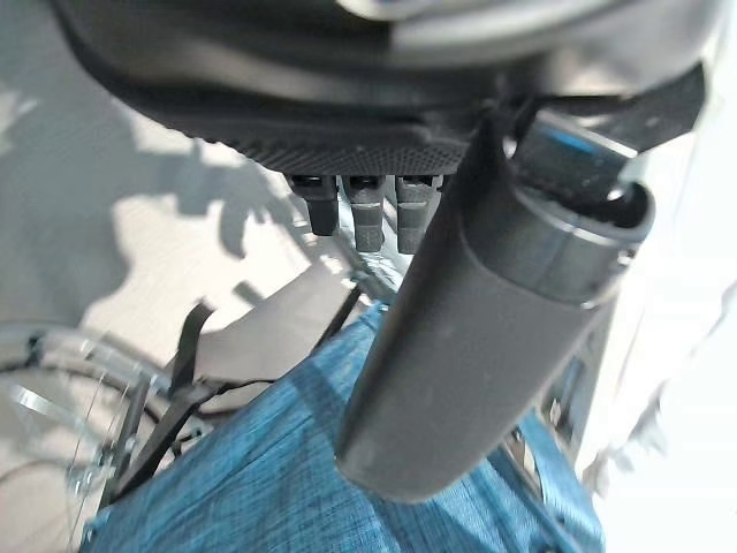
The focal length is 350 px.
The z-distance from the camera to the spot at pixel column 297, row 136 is 0.063 m.
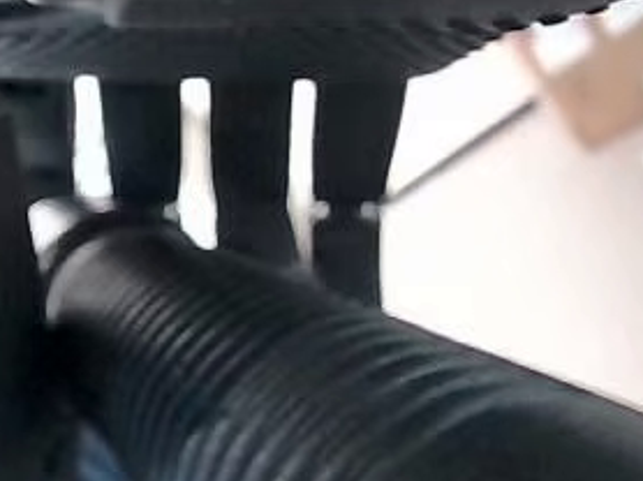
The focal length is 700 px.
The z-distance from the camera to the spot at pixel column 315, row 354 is 0.072 m.
